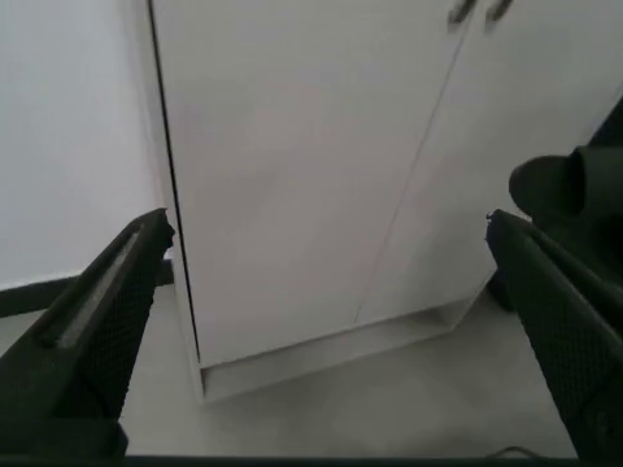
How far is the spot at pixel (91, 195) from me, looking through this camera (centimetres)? roughly 66.3 centimetres
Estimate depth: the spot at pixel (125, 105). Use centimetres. roughly 58.7 centimetres
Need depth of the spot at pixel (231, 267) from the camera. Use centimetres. roughly 48.6 centimetres
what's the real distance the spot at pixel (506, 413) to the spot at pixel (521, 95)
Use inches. roughly 25.6 inches
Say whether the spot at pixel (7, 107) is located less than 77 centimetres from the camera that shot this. yes
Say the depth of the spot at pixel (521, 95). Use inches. roughly 19.5 inches
